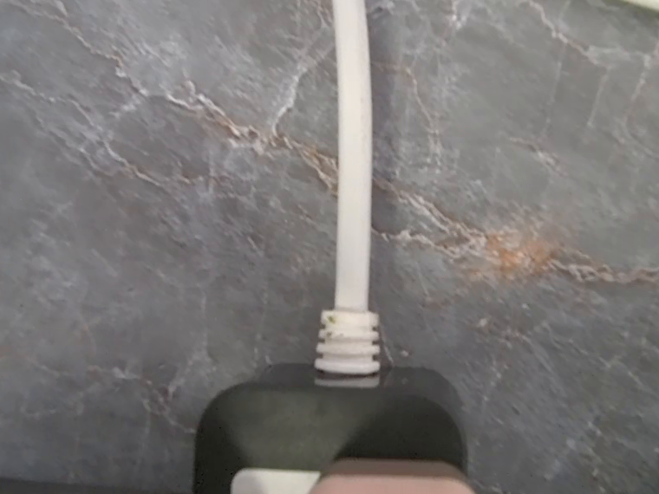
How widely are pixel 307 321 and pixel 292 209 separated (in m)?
0.025

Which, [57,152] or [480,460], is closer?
[480,460]

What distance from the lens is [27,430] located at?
14.5 centimetres

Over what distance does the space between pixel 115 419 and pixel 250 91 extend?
8.0cm

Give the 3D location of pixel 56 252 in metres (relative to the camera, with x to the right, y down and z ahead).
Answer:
(-0.065, 0.002, 0.149)

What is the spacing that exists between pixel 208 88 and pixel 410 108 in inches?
1.92

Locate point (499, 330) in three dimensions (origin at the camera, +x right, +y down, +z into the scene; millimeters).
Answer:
(39, 18, 128)

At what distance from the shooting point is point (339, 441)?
0.332ft

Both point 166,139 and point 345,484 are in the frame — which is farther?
point 166,139

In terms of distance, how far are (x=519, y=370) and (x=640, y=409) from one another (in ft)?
0.089

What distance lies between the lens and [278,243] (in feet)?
0.456

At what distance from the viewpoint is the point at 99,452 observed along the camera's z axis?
14.2 cm

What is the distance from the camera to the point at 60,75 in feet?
0.502

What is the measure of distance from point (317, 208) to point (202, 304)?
0.035 m

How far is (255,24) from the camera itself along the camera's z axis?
0.145 meters

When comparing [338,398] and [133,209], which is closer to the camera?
[338,398]

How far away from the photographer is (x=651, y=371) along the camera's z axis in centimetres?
12.2

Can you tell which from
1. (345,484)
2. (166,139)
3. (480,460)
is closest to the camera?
(345,484)

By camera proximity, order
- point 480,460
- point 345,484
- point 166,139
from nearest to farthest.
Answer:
point 345,484, point 480,460, point 166,139

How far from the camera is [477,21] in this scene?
0.136 meters

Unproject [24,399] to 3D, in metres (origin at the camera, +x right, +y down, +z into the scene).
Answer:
(-0.072, 0.035, 0.146)

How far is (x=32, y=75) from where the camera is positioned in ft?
0.506
